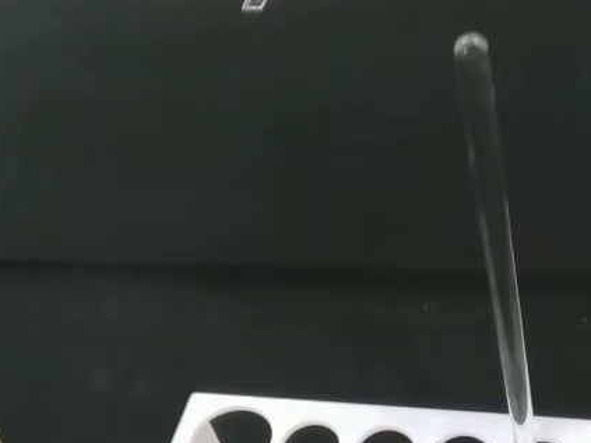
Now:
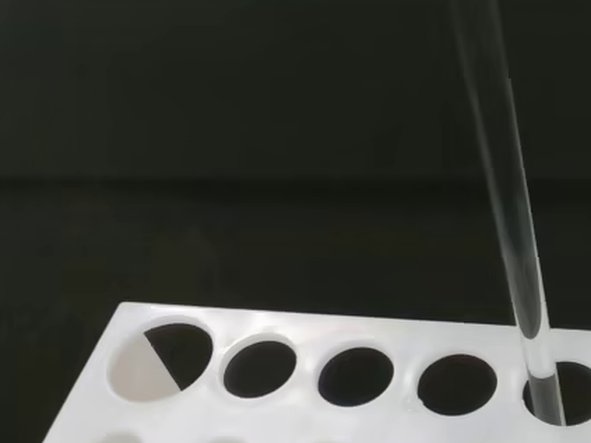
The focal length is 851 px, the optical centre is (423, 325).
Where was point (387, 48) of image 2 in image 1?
[371, 144]
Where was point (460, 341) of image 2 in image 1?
[464, 426]
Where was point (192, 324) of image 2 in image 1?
[252, 412]
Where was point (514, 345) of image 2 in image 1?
[505, 429]
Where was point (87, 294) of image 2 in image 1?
[124, 366]
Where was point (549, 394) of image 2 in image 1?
out of view
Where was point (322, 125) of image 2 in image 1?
[318, 214]
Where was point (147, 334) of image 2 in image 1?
[213, 418]
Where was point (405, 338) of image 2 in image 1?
[422, 423]
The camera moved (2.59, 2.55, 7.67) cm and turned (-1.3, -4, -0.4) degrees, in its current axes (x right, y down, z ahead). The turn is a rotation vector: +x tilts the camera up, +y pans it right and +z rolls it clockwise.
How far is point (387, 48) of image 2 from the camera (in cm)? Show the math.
In image 1: (371, 144)
Lens distortion: small
With the camera's turn undone = (371, 144) rotated by (1.3, 4, 0.4) degrees = (432, 124)
Shift in y = 124 - 48 = 76 px
Pixels from centre = 124 - 325 = -201 px
Depth = (focal length * move down - pixels from centre * move ahead) / shift = (851 * 2.55 - (-201) * 7.67) / 76 = (2170.05 - (-1541.67)) / 76 = 3711.72 / 76 = 48.8 cm
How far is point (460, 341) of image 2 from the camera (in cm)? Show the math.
In image 1: (464, 426)
Lens distortion: small
With the camera's turn undone = (464, 426) rotated by (1.3, 4, 0.4) degrees = (523, 407)
Shift in y = 407 - 341 = 66 px
Pixels from centre = 407 - 325 = 82 px
Depth = (focal length * move down - pixels from centre * move ahead) / shift = (851 * 2.55 - 82 * 7.67) / 66 = (2170.05 - 628.94) / 66 = 1541.11 / 66 = 23.4 cm
